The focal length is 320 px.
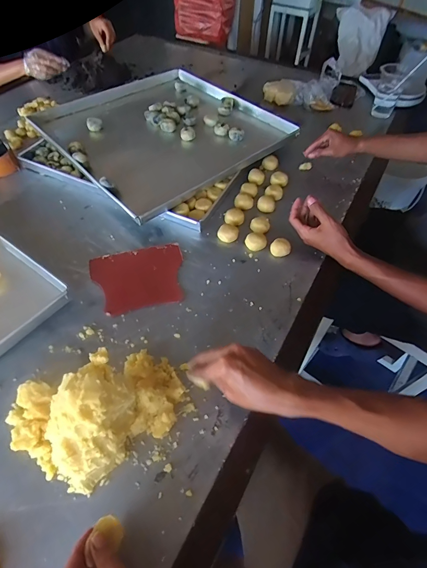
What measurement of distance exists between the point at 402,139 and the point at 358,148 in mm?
100

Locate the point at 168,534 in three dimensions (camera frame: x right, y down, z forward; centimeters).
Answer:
(-5.2, 29.0, 37.5)

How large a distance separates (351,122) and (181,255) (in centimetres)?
83.9

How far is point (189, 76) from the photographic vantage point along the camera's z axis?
40.61 inches

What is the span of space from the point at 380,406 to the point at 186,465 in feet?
0.828

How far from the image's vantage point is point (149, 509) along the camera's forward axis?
39.2cm

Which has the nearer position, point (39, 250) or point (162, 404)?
point (162, 404)

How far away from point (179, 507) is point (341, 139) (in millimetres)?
791

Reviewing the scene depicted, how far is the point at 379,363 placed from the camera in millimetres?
1247

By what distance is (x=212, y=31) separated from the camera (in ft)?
6.660

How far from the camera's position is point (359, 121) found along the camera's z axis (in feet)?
3.477

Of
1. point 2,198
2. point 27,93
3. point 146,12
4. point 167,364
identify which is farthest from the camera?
point 146,12

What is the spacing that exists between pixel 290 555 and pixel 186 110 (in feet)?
3.232

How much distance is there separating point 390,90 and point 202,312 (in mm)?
961

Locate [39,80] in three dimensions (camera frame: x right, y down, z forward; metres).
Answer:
(-0.585, -0.688, 1.095)

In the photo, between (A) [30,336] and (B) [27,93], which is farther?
(B) [27,93]

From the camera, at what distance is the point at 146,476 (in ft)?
1.361

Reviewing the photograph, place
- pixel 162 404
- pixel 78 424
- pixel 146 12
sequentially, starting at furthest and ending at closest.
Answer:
pixel 146 12 → pixel 162 404 → pixel 78 424

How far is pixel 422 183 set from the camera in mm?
1445

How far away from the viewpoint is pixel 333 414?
1.266ft

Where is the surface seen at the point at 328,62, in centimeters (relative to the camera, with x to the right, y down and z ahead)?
(37.8, -73.2, 107.1)

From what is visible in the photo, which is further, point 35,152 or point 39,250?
point 35,152

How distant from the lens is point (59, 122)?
88.0cm
